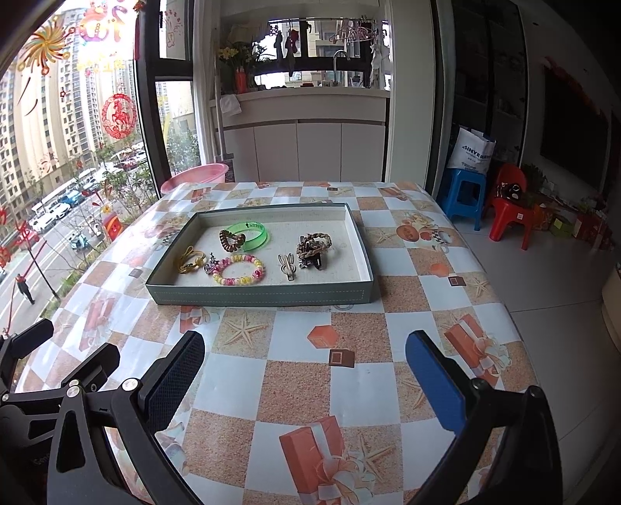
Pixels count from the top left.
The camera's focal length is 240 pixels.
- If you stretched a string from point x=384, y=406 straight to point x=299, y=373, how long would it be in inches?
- 3.5 in
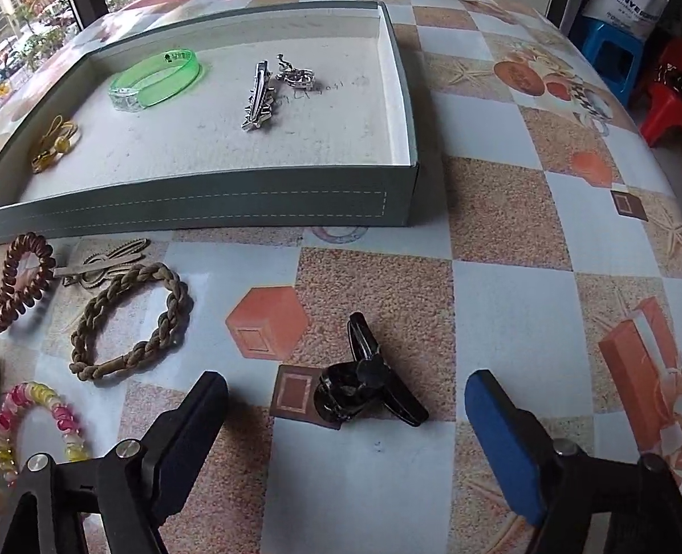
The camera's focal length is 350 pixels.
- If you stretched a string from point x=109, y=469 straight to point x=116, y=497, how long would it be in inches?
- 0.4 in
